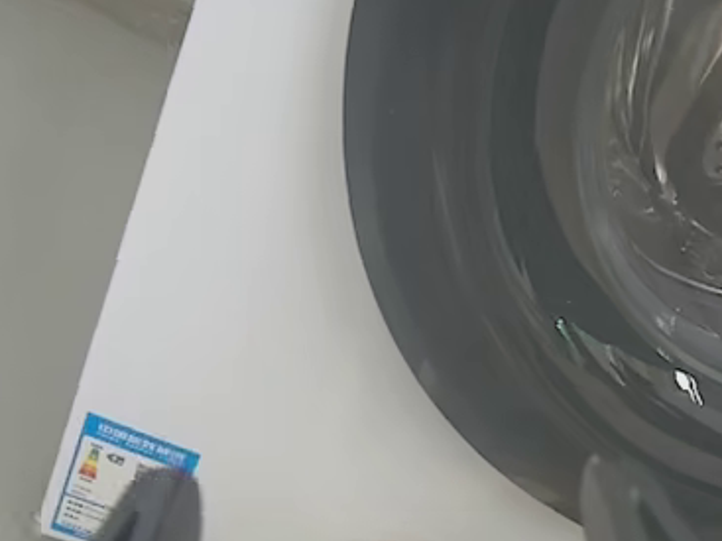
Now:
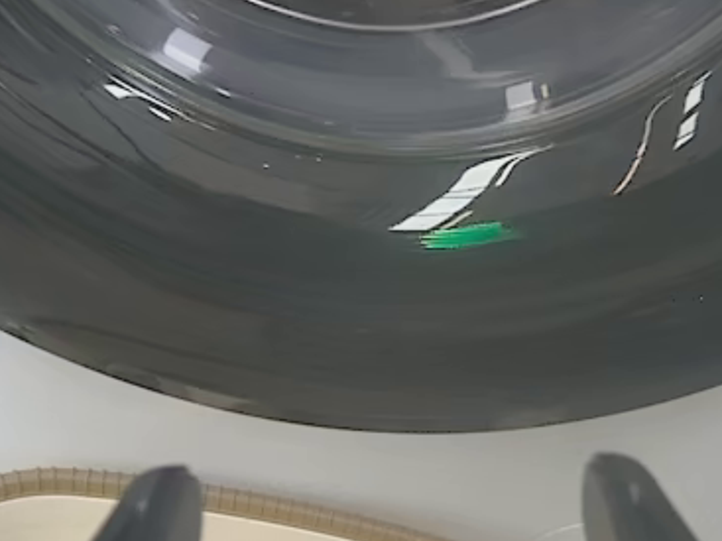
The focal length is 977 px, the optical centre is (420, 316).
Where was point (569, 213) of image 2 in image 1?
out of view
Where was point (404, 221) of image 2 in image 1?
out of view
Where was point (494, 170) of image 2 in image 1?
out of view
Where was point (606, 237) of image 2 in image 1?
out of view
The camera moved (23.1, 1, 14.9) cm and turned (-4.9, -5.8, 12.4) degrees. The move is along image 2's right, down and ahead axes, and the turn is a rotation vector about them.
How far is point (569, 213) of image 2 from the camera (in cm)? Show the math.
In image 1: out of view, so can't triangulate
Depth by eye ≈ 32.5 cm
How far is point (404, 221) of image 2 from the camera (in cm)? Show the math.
In image 1: out of view, so can't triangulate
Depth by eye ≈ 32.6 cm
